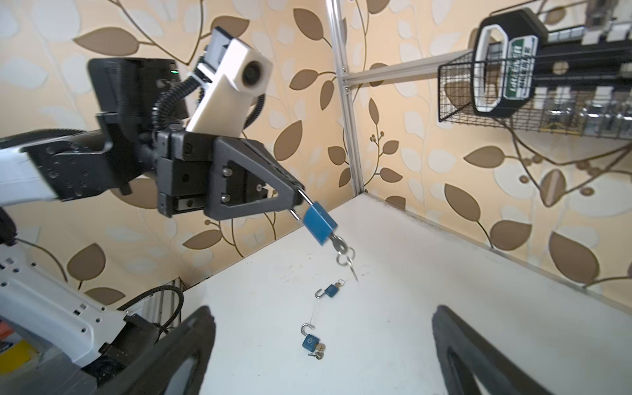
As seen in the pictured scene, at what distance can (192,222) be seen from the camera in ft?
2.24

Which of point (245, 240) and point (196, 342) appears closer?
point (196, 342)

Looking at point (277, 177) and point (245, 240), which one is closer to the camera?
point (277, 177)

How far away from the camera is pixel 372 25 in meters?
0.65

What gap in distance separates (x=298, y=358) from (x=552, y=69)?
569 mm

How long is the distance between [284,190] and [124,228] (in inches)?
26.69

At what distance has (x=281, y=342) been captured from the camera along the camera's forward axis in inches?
18.06

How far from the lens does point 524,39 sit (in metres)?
0.28

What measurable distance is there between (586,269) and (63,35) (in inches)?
45.32

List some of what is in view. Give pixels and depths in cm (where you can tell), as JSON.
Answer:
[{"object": "padlock", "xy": [319, 224], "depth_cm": 16.2}, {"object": "key", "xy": [338, 244]}]

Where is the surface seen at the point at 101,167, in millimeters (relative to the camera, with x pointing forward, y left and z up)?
(212, 214, 22)

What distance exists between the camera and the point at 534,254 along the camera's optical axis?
499mm

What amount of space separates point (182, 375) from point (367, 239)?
2.071 feet

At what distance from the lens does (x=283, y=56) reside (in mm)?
702

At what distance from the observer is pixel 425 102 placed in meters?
0.59

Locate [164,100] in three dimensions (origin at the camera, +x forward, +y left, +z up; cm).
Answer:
(19.1, 13.8, 7.4)

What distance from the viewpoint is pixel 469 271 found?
0.51 meters

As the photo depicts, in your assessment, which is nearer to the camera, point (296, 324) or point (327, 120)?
point (296, 324)
